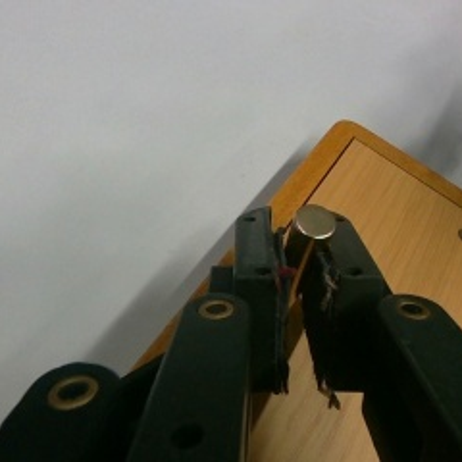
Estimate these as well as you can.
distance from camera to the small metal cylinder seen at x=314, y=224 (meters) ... 0.09
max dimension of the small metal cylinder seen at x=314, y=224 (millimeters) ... 14
